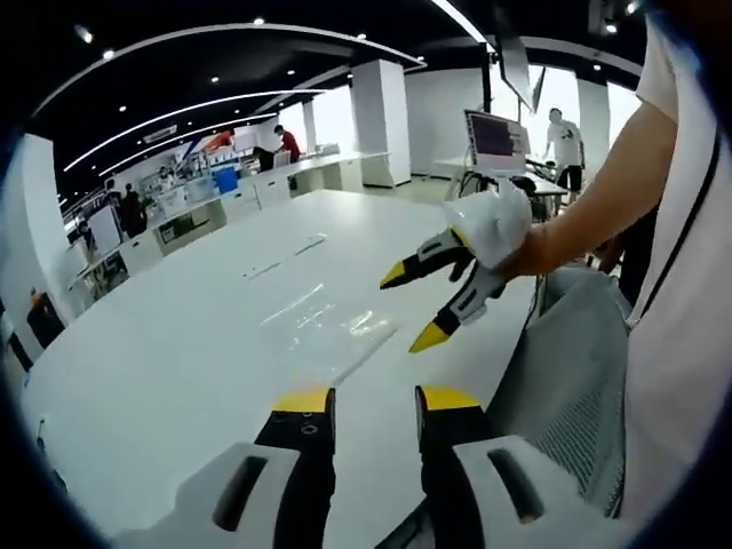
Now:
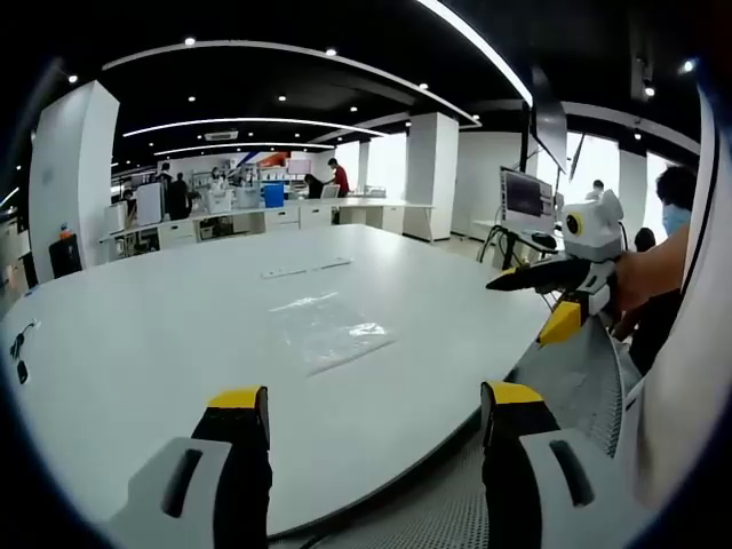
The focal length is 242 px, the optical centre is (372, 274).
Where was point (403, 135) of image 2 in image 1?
[346, 87]
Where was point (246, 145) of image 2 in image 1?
[187, 136]
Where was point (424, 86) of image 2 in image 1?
[363, 36]
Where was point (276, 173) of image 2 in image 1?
[223, 154]
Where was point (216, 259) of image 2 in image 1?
[185, 272]
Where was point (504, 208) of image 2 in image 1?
[474, 152]
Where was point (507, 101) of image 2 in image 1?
[452, 39]
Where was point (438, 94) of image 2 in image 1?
[378, 41]
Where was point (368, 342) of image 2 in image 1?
[373, 338]
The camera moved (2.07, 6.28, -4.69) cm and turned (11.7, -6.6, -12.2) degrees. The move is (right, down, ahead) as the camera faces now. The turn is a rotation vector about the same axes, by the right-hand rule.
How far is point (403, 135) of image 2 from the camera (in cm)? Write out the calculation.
In image 1: (346, 87)
Lens distortion: too large to triangulate
Depth by eye ≈ 498.9 cm
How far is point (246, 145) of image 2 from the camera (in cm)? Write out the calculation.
In image 1: (187, 136)
Lens distortion: too large to triangulate
Depth by eye ≈ 549.0 cm
